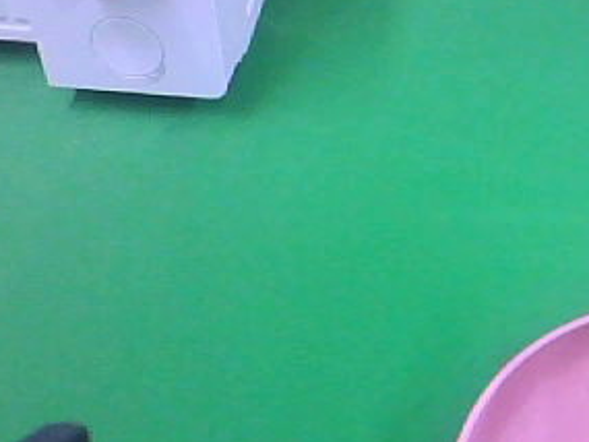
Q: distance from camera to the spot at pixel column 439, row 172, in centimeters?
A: 51.5 cm
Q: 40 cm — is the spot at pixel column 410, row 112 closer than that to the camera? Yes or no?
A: no
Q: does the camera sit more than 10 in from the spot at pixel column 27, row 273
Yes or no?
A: yes
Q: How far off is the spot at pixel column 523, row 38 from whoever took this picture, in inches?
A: 23.0 in
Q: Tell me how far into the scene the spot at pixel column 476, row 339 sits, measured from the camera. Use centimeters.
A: 44.5 cm
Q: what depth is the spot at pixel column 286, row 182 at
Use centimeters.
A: 51.5 cm
